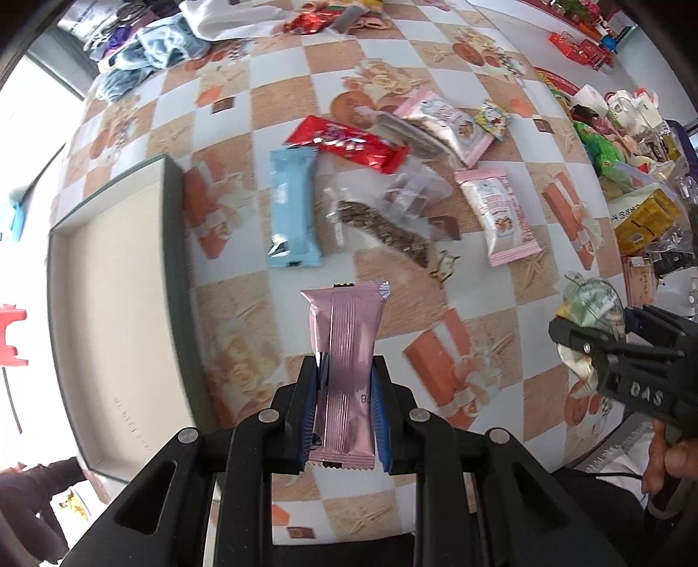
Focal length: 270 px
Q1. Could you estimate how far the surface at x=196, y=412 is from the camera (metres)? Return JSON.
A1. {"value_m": 0.156}

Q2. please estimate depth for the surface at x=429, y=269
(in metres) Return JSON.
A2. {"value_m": 0.191}

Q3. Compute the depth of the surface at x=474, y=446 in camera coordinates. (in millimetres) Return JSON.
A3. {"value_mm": 63}

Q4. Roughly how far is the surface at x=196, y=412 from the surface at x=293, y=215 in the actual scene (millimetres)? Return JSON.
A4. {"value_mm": 157}

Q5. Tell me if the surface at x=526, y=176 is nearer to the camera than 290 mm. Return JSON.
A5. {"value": true}

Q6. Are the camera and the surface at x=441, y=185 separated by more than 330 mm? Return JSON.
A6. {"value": false}

